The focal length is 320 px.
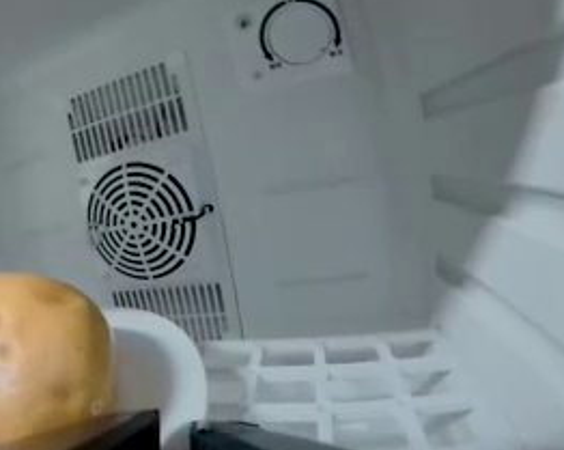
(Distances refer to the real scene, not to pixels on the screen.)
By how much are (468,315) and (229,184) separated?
145 millimetres

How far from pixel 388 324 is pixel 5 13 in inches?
11.85

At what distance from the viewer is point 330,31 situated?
179mm

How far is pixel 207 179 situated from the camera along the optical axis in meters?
0.197

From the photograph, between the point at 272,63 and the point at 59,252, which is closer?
the point at 272,63

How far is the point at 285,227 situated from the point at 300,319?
0.206 ft

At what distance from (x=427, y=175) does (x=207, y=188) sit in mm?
124

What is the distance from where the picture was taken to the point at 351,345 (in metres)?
0.184

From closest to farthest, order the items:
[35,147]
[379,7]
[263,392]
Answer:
[263,392] < [379,7] < [35,147]

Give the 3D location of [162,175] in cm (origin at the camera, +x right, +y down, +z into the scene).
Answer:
(-7.1, -3.2, 18.9)

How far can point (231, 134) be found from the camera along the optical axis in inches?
7.60

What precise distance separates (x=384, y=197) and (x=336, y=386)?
10.7cm

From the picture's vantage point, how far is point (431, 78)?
0.483 feet

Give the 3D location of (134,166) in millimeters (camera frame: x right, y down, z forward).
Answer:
(-90, -39, 188)

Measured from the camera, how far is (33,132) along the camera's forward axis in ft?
0.635

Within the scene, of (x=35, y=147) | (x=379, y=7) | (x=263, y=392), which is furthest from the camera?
(x=35, y=147)

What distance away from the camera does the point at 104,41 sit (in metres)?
0.181

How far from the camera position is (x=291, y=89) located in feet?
0.613

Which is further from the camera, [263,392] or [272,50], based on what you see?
[272,50]

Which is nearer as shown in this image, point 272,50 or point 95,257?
point 272,50

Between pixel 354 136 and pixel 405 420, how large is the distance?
0.144 m

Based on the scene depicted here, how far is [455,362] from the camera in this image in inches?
6.07

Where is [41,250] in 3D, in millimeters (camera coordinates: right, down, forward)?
(-191, 19, 213)
